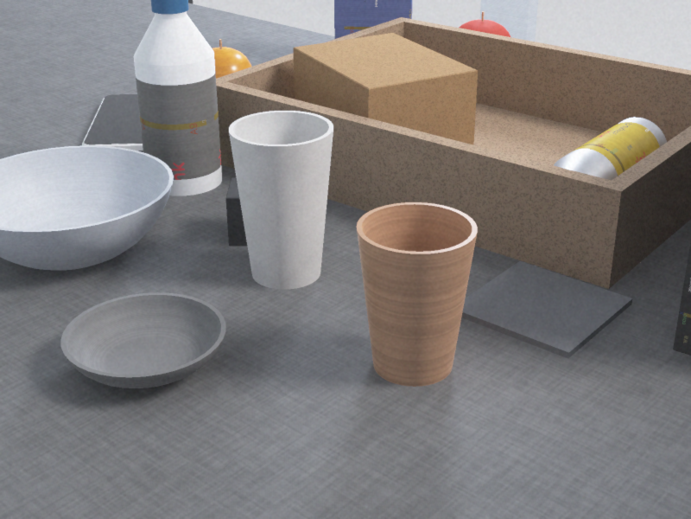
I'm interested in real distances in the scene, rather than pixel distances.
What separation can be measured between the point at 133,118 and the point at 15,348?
1.385 ft

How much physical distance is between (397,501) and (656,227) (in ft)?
1.157

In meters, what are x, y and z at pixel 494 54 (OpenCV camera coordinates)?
(0.153, -0.210, 1.047)

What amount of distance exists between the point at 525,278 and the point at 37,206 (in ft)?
1.279

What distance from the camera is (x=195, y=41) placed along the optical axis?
83.4cm

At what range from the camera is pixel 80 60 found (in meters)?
1.246

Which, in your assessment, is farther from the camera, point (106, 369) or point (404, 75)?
point (404, 75)

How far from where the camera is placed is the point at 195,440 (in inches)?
22.44

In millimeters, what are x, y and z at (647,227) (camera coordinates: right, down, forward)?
(222, -24, 751)

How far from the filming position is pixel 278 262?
2.342 ft

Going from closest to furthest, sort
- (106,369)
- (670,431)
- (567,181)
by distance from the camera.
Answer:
(670,431)
(106,369)
(567,181)

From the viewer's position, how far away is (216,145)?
0.878 meters

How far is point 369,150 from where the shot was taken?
819mm

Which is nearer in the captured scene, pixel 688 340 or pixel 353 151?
pixel 688 340

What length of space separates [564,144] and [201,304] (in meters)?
0.456

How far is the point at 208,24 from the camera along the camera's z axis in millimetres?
1396

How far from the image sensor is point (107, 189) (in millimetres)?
829

